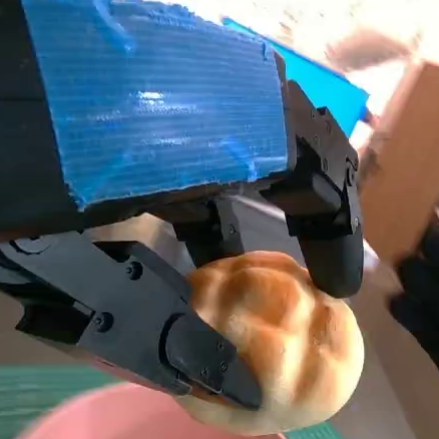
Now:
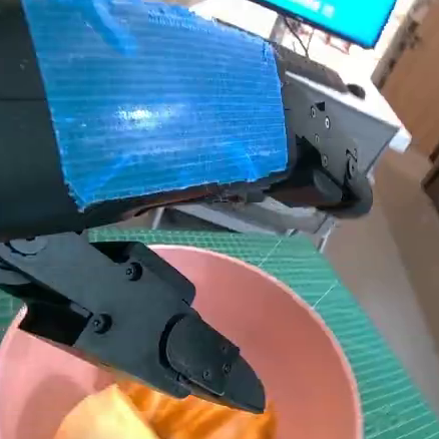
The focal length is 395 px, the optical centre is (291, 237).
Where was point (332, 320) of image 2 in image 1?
out of view
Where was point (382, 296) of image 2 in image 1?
[374, 417]
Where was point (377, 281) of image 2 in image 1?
[367, 401]
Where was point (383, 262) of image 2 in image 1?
[370, 379]
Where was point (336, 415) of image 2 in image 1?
out of view
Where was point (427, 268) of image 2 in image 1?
[416, 382]
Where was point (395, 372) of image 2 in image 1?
out of view
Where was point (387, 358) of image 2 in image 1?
out of view
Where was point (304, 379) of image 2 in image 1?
out of view
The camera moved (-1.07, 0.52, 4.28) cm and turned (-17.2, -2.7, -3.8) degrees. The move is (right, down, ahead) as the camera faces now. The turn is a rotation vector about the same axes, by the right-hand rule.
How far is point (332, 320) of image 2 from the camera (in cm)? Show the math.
Match in image 1: out of view, so can't triangulate
Depth ≈ 44.9 cm
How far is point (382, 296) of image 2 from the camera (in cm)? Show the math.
Match in image 1: (374, 417)
Lens distortion: small
Corrected for the turn = (374, 417) rotated by (17.2, 2.7, 3.8) degrees = (378, 294)
Disparity in x = 378 - 382 = -4 px, too small to triangulate
Depth ≈ 200.4 cm
